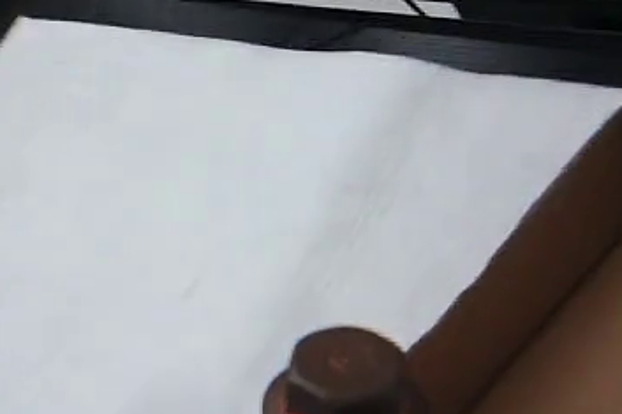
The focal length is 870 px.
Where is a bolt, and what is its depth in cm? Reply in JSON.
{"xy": [346, 377], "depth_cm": 9.8}
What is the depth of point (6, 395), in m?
0.456
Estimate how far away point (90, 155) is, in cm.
53.1
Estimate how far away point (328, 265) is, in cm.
38.5
